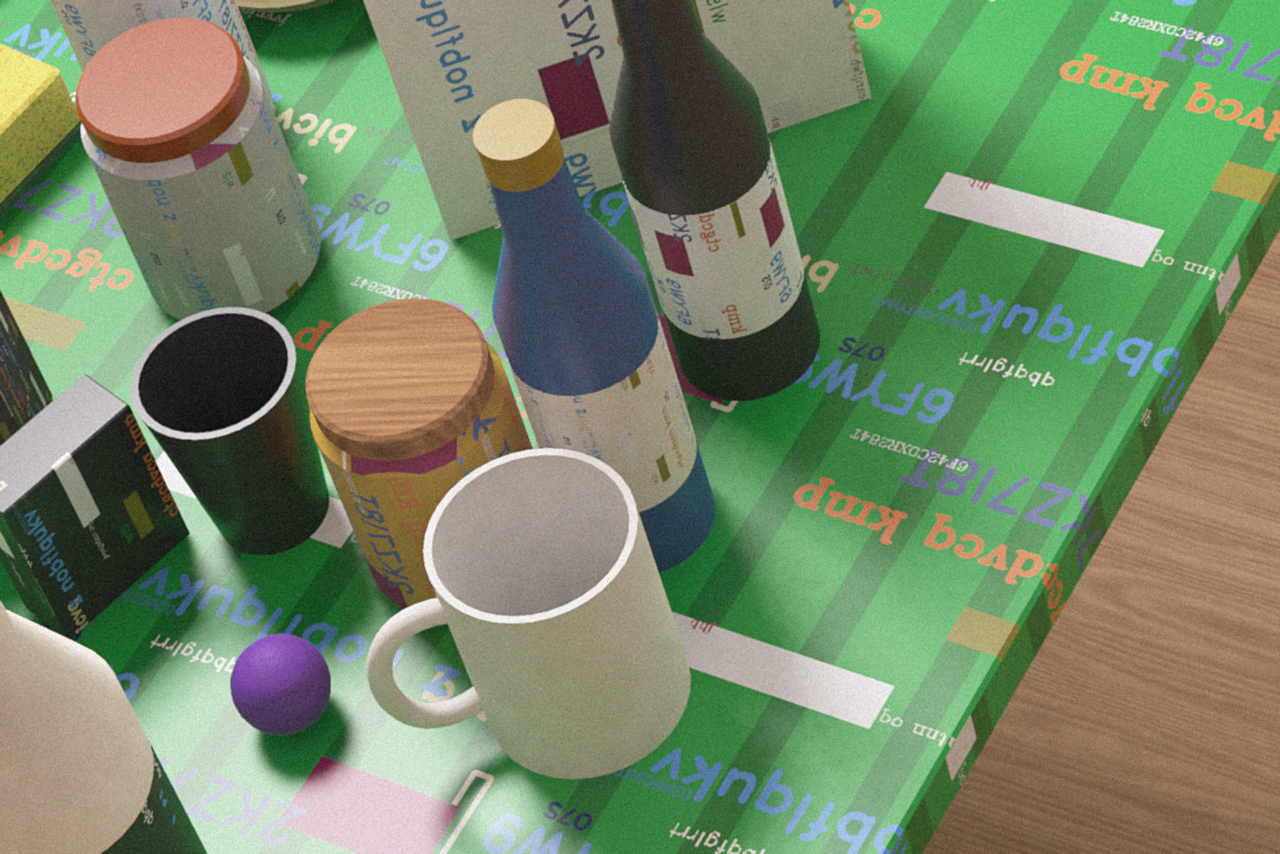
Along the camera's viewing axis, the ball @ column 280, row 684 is 1.58 meters out.
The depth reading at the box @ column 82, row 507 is 1.63 meters.
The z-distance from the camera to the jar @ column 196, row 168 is 1.68 meters.
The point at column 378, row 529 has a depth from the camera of 1.59 meters.
